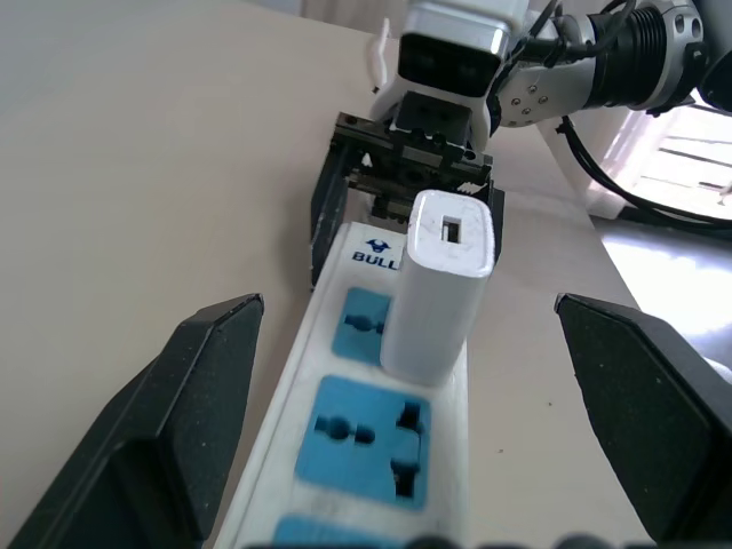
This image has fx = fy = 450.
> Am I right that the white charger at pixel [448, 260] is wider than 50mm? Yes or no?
No.
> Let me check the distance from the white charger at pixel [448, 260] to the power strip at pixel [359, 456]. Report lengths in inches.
2.2in.
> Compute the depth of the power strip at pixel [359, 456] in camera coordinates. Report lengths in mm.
118mm.
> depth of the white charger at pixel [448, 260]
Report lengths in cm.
11.7cm.
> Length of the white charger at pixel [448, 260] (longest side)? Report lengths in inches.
2.3in.
